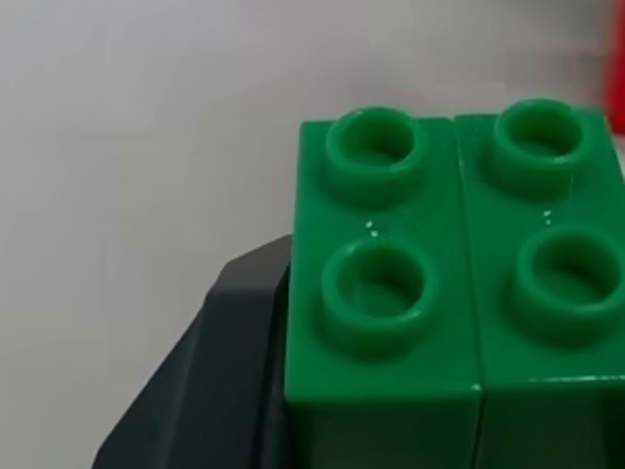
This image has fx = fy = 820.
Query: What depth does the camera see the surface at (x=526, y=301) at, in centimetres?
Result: Somewhere near 6.6 cm.
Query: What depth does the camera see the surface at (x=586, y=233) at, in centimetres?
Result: Somewhere near 6.8 cm.
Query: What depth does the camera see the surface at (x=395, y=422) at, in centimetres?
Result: Somewhere near 6.6 cm.
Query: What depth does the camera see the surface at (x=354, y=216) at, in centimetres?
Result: Somewhere near 7.5 cm.
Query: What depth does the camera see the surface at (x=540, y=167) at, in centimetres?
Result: Somewhere near 7.3 cm.
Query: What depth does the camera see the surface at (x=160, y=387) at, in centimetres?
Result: Somewhere near 6.8 cm.
